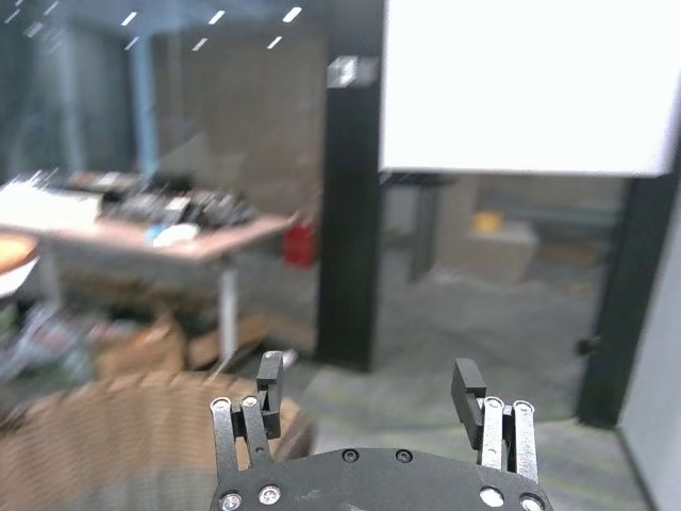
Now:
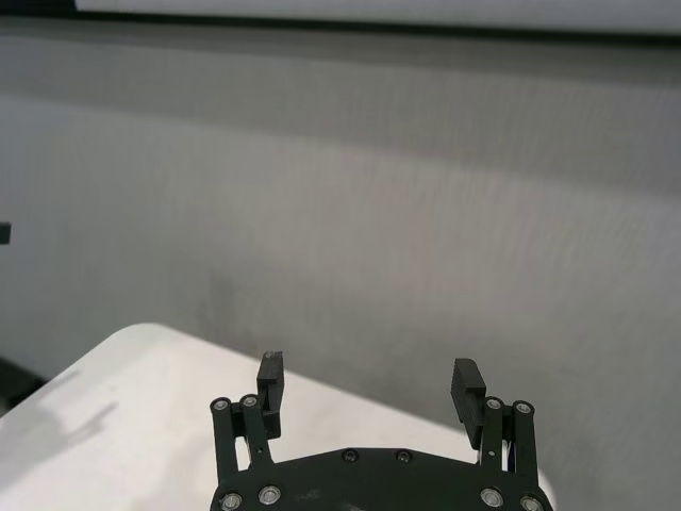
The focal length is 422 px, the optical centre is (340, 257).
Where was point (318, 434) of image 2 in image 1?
out of view
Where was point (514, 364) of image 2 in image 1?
out of view
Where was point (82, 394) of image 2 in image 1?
out of view
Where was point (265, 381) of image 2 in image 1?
on the gripper
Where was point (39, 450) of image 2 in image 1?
out of view
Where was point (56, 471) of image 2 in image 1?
out of view
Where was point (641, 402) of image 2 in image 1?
out of view
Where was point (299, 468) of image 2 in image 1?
on the gripper
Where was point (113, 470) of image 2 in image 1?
out of view
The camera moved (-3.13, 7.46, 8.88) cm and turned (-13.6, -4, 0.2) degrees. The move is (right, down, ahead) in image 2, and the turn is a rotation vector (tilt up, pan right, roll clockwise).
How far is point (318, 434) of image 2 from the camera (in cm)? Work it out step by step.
Match in image 1: out of view, so can't triangulate
Depth by eye: about 46.6 cm
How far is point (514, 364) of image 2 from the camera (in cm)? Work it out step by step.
Match in image 1: out of view, so can't triangulate
Depth by eye: about 51.9 cm
